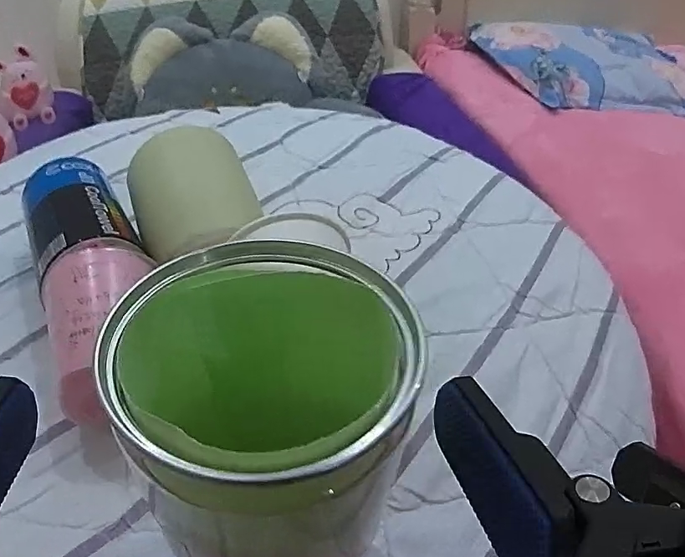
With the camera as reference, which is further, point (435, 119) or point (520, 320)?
point (435, 119)

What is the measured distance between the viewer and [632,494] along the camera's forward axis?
14.6cm

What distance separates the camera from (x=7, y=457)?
0.280 feet

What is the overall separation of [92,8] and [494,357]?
3.547 ft

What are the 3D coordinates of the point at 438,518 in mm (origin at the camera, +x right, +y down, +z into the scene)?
(44, 99, 198)

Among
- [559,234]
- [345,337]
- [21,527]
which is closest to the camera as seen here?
[345,337]

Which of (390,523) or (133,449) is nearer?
(133,449)

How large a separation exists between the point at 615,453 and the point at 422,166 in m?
0.28

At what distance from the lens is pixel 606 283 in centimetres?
32.3

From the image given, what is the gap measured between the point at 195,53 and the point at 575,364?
2.871ft

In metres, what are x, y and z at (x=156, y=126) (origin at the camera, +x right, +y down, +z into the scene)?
(-0.181, -0.151, 0.473)

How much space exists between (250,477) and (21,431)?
0.06 meters

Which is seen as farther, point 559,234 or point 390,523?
point 559,234

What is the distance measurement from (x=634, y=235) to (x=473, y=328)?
0.50 metres

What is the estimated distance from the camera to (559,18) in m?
1.23

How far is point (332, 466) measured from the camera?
82mm

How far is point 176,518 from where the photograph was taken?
0.10 m

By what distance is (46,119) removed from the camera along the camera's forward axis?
0.81 m

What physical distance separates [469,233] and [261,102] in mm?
668

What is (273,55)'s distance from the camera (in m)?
0.92

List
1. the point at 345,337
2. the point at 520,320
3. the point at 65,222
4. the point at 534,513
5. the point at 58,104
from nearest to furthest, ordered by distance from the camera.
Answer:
the point at 534,513 < the point at 345,337 < the point at 65,222 < the point at 520,320 < the point at 58,104

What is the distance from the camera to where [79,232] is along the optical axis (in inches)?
9.37

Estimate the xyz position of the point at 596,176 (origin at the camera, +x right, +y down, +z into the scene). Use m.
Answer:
(0.418, -0.150, 0.752)
